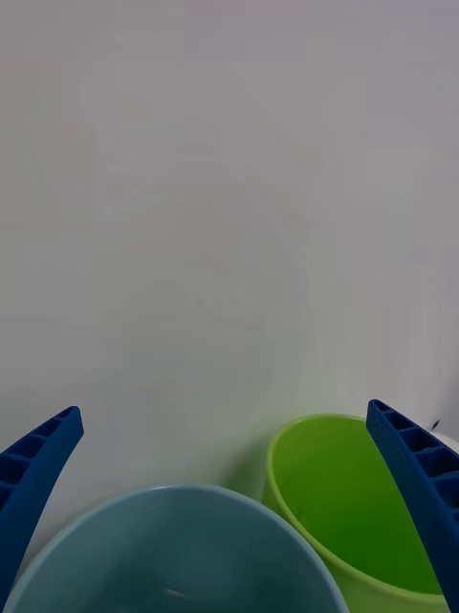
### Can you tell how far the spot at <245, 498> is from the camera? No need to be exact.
The camera is 0.25 m from the spot at <245, 498>.

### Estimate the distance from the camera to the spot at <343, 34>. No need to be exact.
I'd say 0.23 m.

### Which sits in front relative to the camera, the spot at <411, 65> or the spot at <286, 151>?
The spot at <286, 151> is closer.

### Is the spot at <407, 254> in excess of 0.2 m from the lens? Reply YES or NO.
YES.

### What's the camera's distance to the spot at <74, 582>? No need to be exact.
Roughly 0.21 m.

